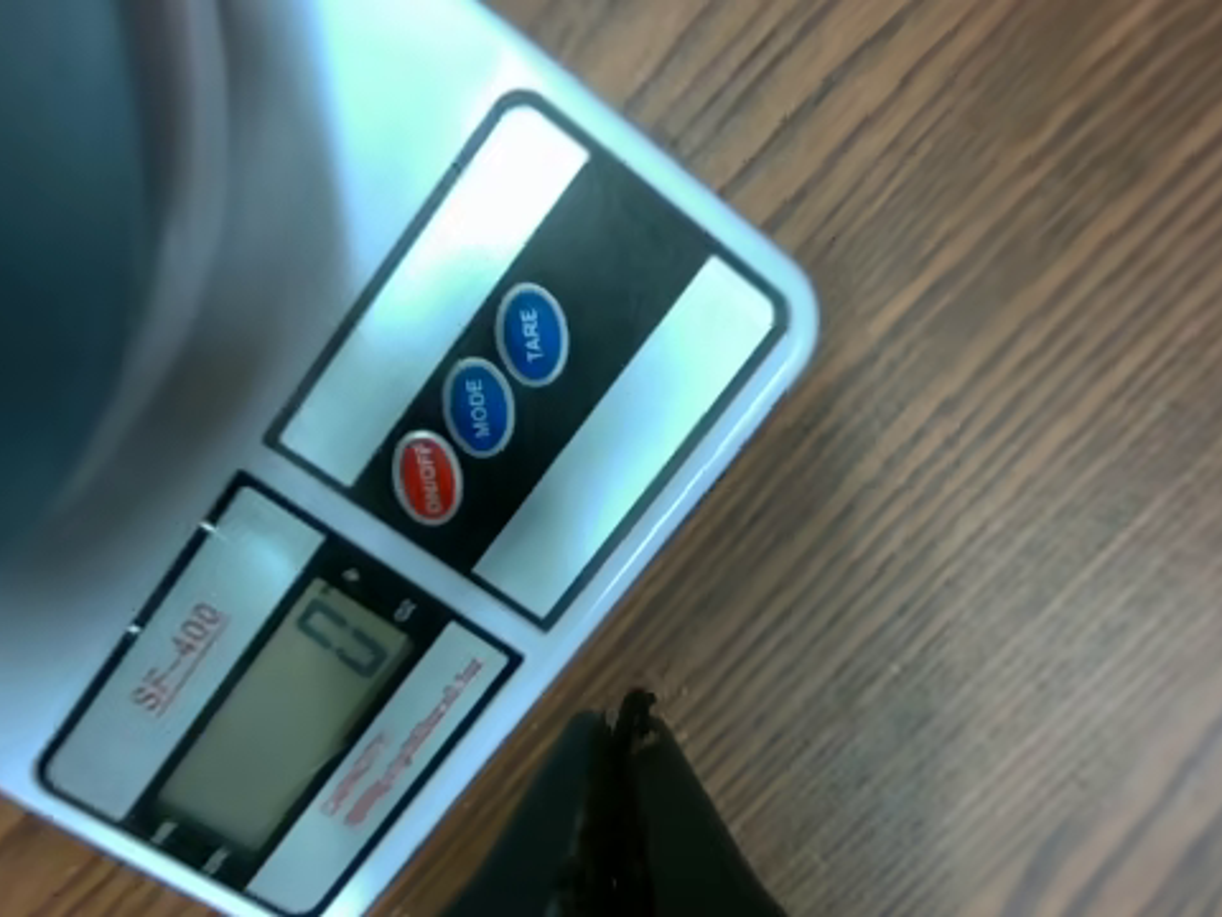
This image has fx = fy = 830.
Hit the display from its left side, as seen in the image: would it move toward the picture's middle? -> yes
Scanning the photo from its right edge to its left, does the centre come before or after the display? -> before
